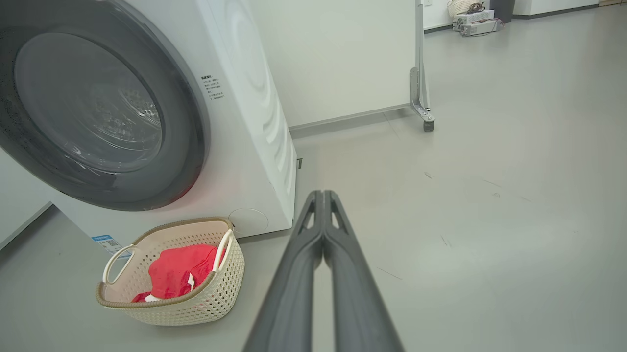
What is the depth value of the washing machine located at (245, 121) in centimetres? 50.2 centimeters
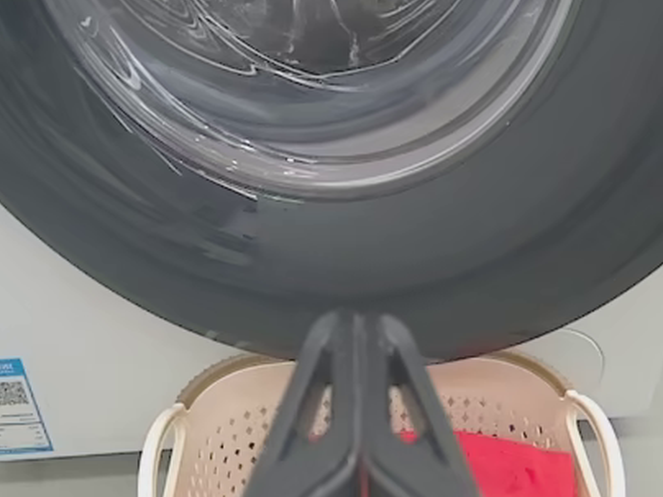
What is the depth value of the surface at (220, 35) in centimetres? 51.5 centimeters
